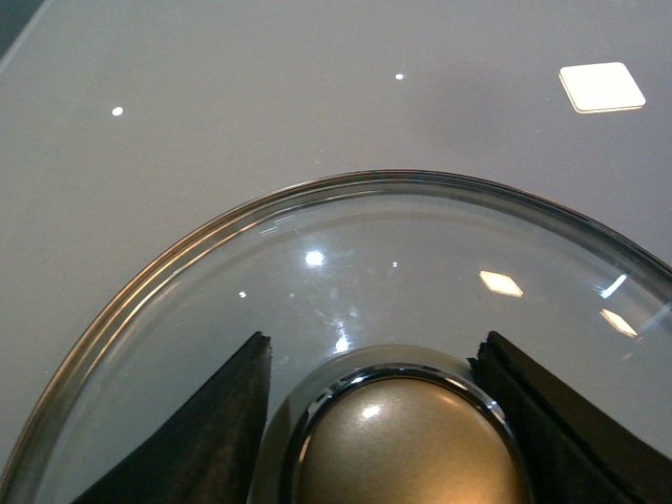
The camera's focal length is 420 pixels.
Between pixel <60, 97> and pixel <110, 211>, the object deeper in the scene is pixel <60, 97>.
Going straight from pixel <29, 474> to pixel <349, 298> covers 11.6 centimetres.
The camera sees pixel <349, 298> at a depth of 16.1 centimetres.
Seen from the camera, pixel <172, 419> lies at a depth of 7.0 centimetres.
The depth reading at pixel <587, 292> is 15.2 centimetres.
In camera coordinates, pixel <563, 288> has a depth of 15.4 centimetres.
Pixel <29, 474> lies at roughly 12.8 centimetres from the camera.
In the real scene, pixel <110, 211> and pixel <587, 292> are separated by 21.2 centimetres, point to point.
